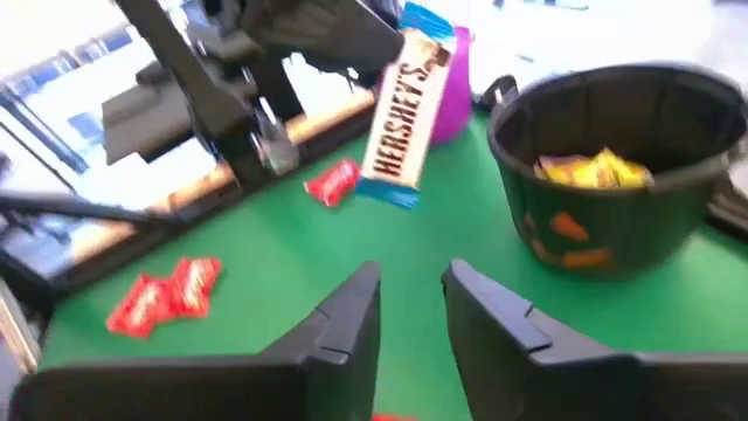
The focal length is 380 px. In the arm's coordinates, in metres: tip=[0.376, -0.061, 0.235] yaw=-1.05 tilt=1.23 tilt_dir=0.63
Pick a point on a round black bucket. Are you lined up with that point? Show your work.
Round black bucket: pixel (660, 112)
Going straight down, the gripper lands: below the picture
Offset right in the picture ≈ 0.212 m
Offset up in the picture ≈ 0.246 m
Picture right, in the arm's axes = (cos(yaw), sin(yaw)) = (cos(-1.05), sin(-1.05)) = (0.498, -0.867)
Picture up, in the arm's axes = (-sin(yaw), cos(yaw)) = (0.867, 0.498)
Move = offset right × picture right + offset up × picture up = 0.212 × (0.498, -0.867) + 0.246 × (0.867, 0.498) = (0.319, -0.061) m
New position = tip + move = (0.376, -0.061) + (0.319, -0.061) = (0.695, -0.122) m
Length of the move = √(0.319² + (-0.061)²) = 0.325 m
Lined up (within 0.02 m)? 0.325 ≥ 0.02, so no
